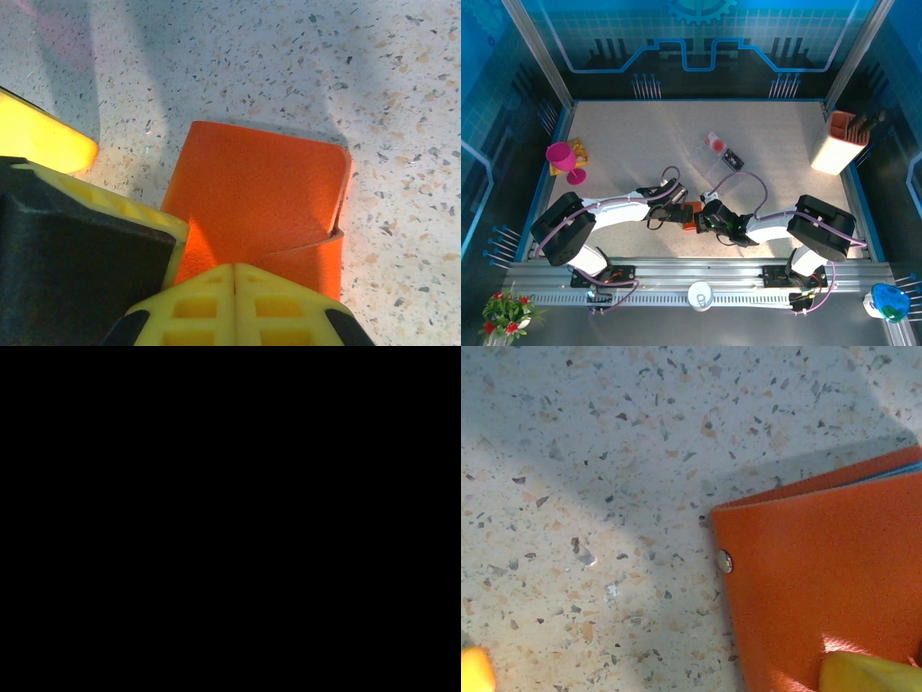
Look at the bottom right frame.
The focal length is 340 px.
the holder at (811, 587) L-R distance from jaws (cm; positive means right): +4.0
wrist image vertical delta from the gripper axis to the holder at (811, 587) (cm; use signs: + is down): -2.4
